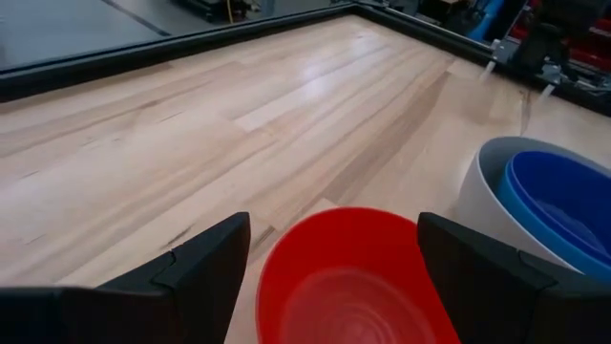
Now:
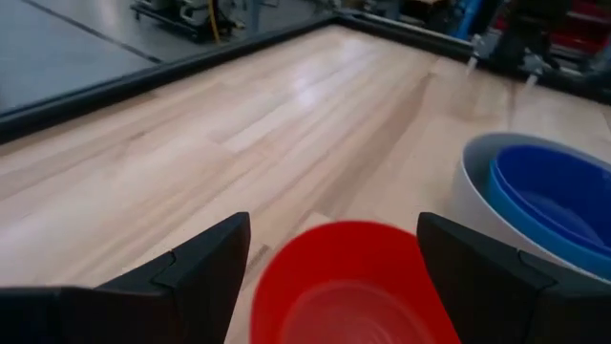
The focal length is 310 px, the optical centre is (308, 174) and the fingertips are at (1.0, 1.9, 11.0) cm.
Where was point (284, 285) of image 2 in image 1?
[289, 267]
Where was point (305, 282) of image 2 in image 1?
[309, 267]
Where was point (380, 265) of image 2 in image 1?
[385, 254]
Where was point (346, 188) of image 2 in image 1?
[355, 177]
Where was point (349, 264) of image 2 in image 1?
[354, 251]
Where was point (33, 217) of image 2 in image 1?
[37, 176]
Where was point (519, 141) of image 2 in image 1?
[537, 148]
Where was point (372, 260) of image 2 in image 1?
[378, 248]
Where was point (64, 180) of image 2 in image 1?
[70, 142]
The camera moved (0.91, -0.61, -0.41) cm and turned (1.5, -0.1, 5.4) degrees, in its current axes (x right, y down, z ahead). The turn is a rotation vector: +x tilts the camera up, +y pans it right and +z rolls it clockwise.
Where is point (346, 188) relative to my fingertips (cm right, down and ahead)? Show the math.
In image 1: (355, 177)
Lens distortion: small, but there's too little parallax to triangulate reliably
Estimated depth ~ 27.9 cm
Right of the camera = (x - centre x) * depth / focal length = (346 - 308) * 27.9 / 310 = 3.4 cm
Down from the camera = (y - centre y) * depth / focal length = (188 - 174) * 27.9 / 310 = 1.3 cm
Offset = (right, down, depth) - fingertips = (3.4, 1.3, 27.9) - (1.0, 1.9, 11.0) = (2.4, -0.6, 16.9) cm
Would closing now pinch that exact spot? no
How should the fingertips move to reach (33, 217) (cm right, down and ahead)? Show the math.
In image 1: (37, 176)
Lens distortion: small
Without the rotation = (37, 176) rotated by (-1.5, 0.1, -5.4) degrees = (39, 210)
Parallax in y = 210 - 217 = -7 px, too small to triangulate
Estimated depth ~ 21.0 cm
Right of the camera ~ -18.8 cm
Down from the camera ~ 2.9 cm
Offset = (right, down, depth) - fingertips = (-18.8, 2.9, 21.0) - (1.0, 1.9, 11.0) = (-19.8, 1.0, 10.0) cm
Would closing now pinch that exact spot? no
